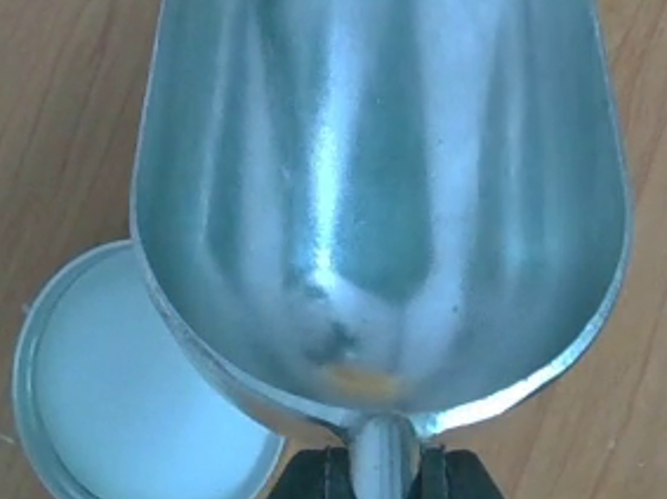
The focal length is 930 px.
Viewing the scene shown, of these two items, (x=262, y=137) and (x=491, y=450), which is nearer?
(x=262, y=137)

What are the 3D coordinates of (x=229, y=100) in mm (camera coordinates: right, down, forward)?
(-13, -19, 117)

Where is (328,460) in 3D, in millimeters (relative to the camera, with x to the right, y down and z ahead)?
(0, 20, 88)

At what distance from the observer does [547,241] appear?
11.0 centimetres

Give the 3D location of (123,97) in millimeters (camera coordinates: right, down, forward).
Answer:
(-63, -46, 278)

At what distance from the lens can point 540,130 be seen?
4.44 inches

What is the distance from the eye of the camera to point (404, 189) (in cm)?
11.3

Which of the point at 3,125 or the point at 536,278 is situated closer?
the point at 536,278

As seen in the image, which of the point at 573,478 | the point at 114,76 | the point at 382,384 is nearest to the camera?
the point at 382,384

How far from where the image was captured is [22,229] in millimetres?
289

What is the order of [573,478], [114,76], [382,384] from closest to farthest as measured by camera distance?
[382,384] < [573,478] < [114,76]

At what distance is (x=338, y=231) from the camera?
0.369 feet

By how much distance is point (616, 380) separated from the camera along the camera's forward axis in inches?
9.59

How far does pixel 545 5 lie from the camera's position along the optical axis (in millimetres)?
118

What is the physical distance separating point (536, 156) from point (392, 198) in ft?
0.061

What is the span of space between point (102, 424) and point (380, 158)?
0.640 feet

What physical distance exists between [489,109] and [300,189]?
0.026m

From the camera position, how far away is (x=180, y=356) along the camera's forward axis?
0.274 metres

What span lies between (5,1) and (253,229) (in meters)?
0.211

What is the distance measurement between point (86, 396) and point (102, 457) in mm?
19

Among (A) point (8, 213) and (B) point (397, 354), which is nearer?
(B) point (397, 354)

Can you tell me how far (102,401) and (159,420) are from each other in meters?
0.019

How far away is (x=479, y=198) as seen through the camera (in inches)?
4.42
